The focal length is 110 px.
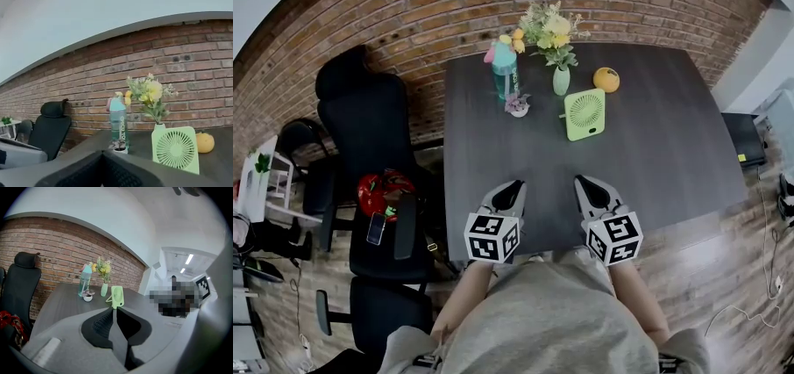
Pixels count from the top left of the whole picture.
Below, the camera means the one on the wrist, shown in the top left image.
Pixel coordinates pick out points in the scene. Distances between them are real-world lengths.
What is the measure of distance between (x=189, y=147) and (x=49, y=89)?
121.9cm

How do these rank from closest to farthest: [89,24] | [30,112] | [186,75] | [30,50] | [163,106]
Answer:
[163,106], [186,75], [89,24], [30,50], [30,112]

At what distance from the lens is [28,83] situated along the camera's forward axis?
3.992 ft

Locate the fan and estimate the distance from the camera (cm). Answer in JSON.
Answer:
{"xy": [176, 150], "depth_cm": 27.7}

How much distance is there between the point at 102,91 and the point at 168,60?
0.505 meters

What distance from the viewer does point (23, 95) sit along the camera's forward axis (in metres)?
1.282

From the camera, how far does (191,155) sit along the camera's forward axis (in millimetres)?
261

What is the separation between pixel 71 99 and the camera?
94.6 centimetres

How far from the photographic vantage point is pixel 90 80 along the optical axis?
87.5 cm

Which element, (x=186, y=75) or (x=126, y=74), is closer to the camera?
(x=186, y=75)

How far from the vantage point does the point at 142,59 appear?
73.4 cm

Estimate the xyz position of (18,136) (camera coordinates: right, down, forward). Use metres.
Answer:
(-1.458, 0.645, 1.238)

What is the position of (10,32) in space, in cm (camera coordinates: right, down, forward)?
(-174.0, -105.3, 125.6)

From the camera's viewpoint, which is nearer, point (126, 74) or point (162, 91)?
point (162, 91)

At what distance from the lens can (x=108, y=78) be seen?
0.819m

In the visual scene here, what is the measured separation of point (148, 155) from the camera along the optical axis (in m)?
0.421

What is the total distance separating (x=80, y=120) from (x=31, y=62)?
82.8cm

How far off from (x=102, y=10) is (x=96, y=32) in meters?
0.180
